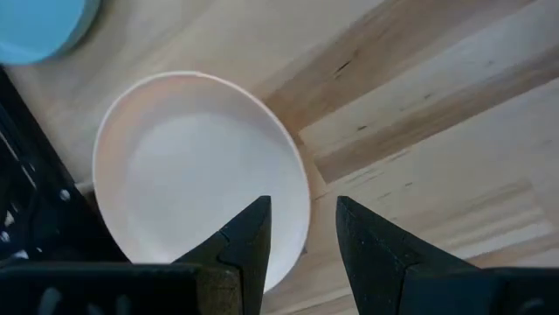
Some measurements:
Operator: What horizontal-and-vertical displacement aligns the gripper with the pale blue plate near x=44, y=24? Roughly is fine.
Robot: 0.21 m left, 0.08 m up
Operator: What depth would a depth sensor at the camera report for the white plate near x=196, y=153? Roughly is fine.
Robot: 0.23 m
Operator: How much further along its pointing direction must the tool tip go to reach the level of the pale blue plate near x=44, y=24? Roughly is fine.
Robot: 0.16 m
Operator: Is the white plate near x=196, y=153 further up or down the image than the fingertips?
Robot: up
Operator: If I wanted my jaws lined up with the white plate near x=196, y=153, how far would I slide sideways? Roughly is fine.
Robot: 0.08 m left
